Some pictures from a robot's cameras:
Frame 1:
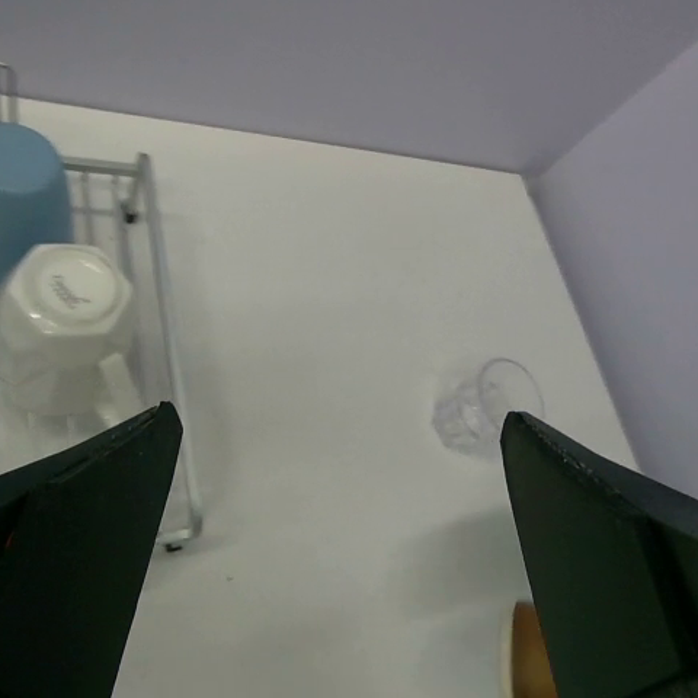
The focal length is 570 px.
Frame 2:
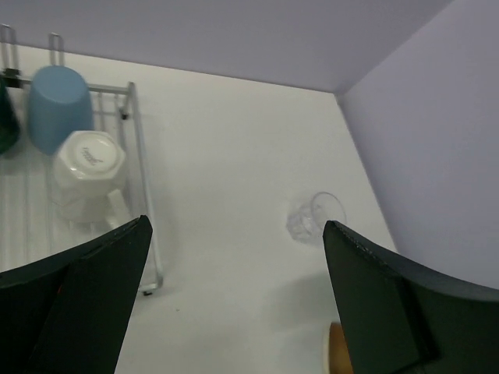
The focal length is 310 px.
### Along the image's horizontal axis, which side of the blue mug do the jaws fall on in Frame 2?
right

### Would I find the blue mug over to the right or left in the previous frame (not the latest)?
left

